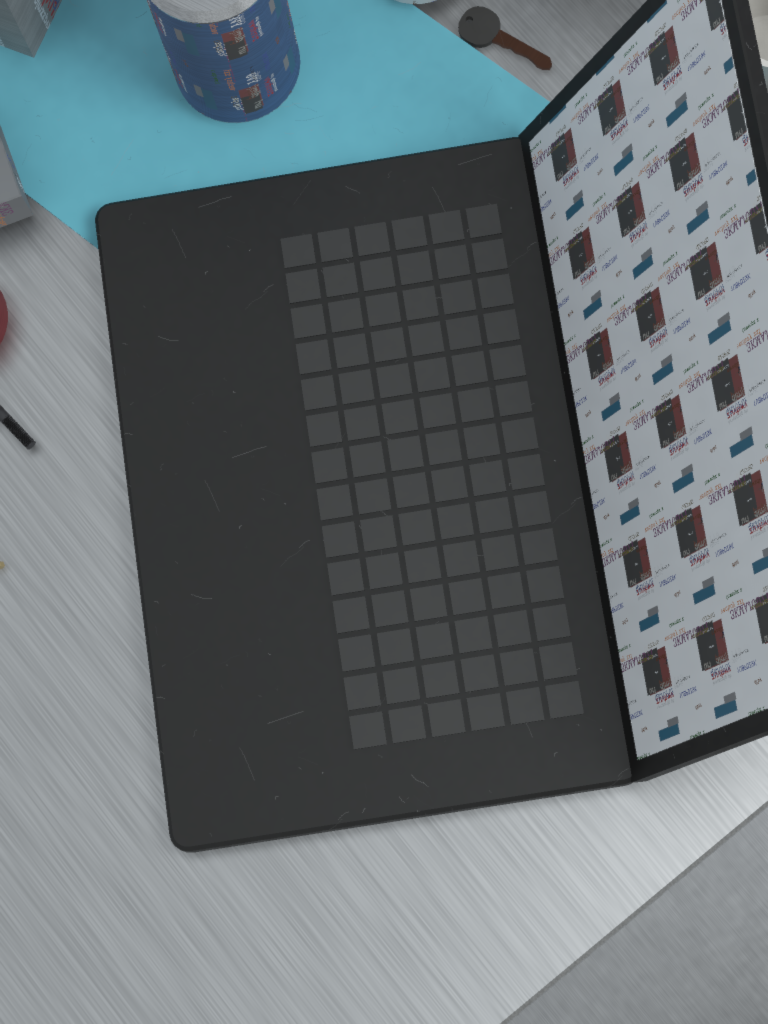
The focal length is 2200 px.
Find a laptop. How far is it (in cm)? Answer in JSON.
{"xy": [458, 454], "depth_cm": 108.2}
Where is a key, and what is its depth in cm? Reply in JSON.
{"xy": [492, 33], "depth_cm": 114.7}
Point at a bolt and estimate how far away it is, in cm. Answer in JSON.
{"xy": [16, 429], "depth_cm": 110.8}
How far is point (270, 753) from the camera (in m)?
1.053
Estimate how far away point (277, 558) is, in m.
1.076
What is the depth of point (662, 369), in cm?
99.7
